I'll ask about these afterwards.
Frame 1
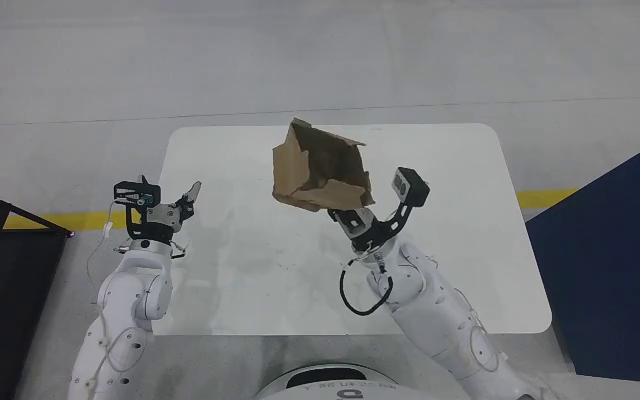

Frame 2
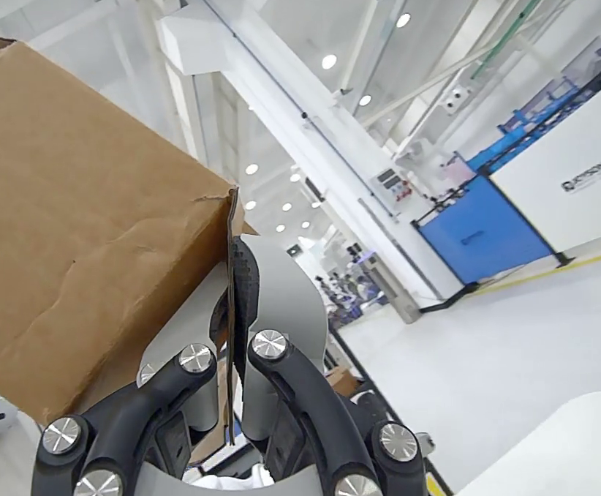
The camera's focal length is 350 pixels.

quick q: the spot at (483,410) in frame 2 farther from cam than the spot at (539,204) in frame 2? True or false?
false
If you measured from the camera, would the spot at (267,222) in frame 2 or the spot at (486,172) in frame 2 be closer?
the spot at (486,172) in frame 2
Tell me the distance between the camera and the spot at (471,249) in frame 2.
13.0 ft
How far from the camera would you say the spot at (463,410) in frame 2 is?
7.1 ft
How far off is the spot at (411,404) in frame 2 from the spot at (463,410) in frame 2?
1.8 ft
